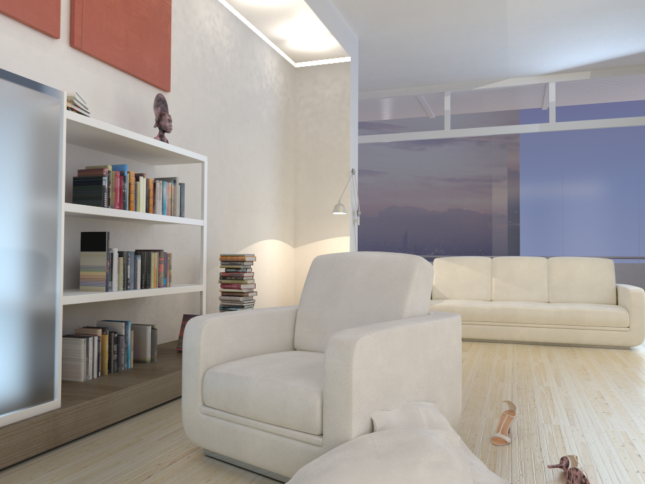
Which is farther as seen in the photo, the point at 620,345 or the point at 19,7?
the point at 620,345

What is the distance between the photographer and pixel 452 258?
20.8 feet

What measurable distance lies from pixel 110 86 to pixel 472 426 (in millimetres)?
3081

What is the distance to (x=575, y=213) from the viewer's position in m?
8.20

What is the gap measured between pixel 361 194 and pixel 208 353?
1156 cm

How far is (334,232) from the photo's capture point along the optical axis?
6.68 metres

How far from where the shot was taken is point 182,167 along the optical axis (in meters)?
4.56

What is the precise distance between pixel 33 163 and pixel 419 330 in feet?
5.64

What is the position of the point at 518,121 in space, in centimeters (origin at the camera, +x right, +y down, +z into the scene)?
(562, -344, 1599)

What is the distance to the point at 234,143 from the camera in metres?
5.40

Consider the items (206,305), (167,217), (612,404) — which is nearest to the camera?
(612,404)

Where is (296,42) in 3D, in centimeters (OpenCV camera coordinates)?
(-29, -223, 625)

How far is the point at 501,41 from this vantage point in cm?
707

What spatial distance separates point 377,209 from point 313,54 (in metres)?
7.52

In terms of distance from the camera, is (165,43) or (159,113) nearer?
(159,113)

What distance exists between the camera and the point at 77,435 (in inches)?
98.8

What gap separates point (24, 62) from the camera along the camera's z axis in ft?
10.2

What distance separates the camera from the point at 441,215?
47.6ft

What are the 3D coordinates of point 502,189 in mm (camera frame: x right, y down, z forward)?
(2761, -805, 8545)

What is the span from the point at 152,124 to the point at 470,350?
131 inches

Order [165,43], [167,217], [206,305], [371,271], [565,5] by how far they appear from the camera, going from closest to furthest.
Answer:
[371,271], [167,217], [165,43], [206,305], [565,5]

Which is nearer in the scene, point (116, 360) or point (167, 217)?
point (116, 360)

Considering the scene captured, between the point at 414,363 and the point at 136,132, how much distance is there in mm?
2812
